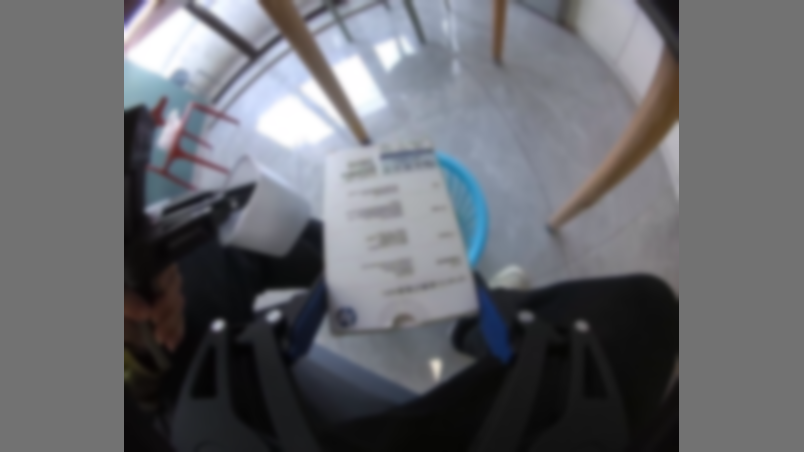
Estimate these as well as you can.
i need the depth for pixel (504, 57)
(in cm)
61.4 centimeters

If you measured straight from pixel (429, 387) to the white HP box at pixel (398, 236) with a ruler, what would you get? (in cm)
69.8 centimeters

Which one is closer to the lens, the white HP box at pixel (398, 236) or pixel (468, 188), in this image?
the white HP box at pixel (398, 236)

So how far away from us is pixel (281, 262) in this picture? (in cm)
34.0 centimeters

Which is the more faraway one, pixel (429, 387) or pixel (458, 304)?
pixel (429, 387)

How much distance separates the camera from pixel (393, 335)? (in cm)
60.1 centimeters

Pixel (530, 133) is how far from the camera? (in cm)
56.3 centimeters

